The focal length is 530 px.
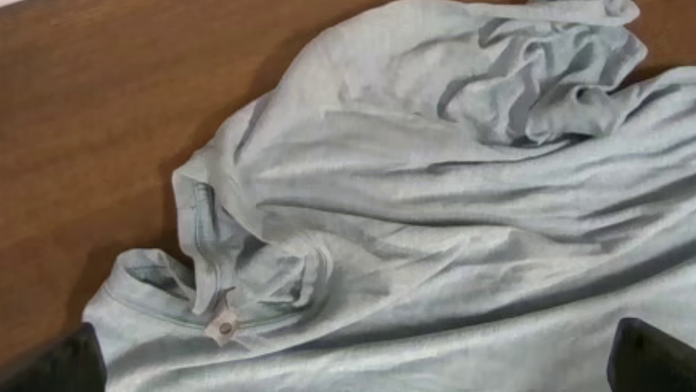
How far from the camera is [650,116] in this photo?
34.8cm

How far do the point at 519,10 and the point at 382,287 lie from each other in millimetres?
205

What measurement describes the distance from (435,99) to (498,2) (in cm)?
9.1

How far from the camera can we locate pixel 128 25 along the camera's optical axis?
338 mm

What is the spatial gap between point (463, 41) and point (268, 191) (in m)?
0.165

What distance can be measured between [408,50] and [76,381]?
11.70 inches

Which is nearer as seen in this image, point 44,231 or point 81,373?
point 81,373

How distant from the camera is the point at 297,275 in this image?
312 mm

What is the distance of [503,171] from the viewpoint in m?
0.337

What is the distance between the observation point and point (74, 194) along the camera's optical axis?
0.320m

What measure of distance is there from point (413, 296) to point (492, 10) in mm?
196

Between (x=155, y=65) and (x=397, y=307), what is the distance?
21.7 cm

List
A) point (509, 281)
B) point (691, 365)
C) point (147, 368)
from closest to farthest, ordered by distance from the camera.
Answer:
point (691, 365)
point (147, 368)
point (509, 281)

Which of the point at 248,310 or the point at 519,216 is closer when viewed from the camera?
the point at 248,310

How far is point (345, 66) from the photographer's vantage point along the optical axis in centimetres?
33.3

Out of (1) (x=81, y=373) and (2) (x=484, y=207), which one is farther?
(2) (x=484, y=207)

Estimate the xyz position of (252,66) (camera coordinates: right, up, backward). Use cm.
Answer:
(-6.3, 8.5, -34.0)

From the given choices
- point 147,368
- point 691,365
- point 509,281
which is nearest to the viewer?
point 691,365

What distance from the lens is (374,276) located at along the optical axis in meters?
0.317

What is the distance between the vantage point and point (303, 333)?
30.9 centimetres

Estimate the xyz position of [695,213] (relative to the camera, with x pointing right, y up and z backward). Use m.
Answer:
(0.234, -0.012, -0.345)

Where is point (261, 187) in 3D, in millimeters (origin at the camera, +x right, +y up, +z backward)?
(-53, 5, -323)

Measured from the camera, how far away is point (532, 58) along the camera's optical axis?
345 millimetres
